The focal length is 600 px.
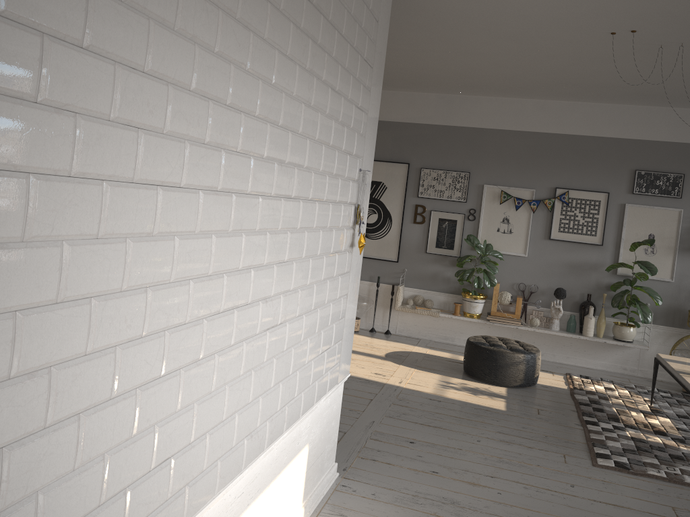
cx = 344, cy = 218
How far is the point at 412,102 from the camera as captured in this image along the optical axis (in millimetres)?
7360

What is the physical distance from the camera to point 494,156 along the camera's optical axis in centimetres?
709

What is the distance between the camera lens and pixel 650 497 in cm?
359

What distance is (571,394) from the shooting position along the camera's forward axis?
5.57 metres

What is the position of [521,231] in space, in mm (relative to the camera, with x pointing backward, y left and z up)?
(-6977, -2062, -165)

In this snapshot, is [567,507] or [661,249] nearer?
[567,507]

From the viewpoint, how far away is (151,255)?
1388 millimetres

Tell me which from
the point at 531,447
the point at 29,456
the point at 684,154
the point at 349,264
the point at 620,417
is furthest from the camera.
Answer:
the point at 684,154

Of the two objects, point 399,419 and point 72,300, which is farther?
point 399,419

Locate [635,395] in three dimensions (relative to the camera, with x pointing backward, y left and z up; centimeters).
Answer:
(-574, -279, -171)

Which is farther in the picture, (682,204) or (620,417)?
(682,204)

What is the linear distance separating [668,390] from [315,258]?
5271 mm

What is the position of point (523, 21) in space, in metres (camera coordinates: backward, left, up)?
(-4.29, -1.28, 1.41)

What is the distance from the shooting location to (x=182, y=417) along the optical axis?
5.31ft

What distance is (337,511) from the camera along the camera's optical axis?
302 centimetres

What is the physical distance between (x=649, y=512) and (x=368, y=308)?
4130 mm

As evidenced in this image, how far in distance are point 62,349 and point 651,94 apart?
6.32m

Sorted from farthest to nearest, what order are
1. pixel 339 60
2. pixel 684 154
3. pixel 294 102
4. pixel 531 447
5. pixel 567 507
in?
1. pixel 684 154
2. pixel 531 447
3. pixel 567 507
4. pixel 339 60
5. pixel 294 102

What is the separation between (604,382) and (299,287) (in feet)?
15.8

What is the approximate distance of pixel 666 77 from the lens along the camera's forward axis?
17.5 ft

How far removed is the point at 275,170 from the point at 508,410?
372 cm

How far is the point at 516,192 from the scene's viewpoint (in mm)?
6995

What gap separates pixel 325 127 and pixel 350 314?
1184 millimetres
